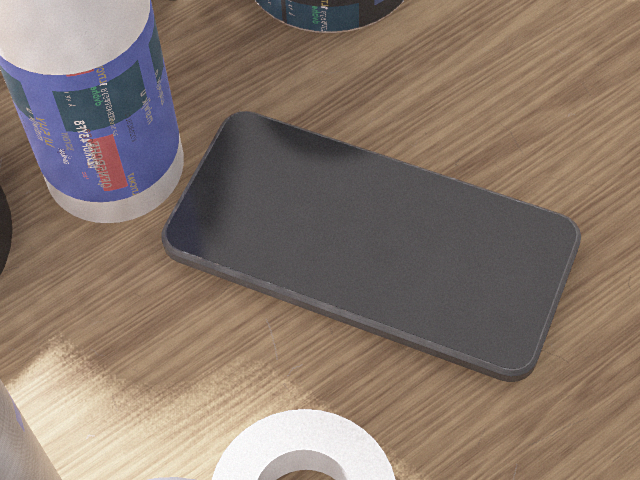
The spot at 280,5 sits 50 cm from the camera.
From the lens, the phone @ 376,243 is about 45 cm away.
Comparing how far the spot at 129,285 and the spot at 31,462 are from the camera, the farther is the spot at 129,285.
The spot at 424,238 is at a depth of 45 cm.
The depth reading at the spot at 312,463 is 41 cm.
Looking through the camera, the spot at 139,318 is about 44 cm away.
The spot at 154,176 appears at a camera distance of 45 cm.
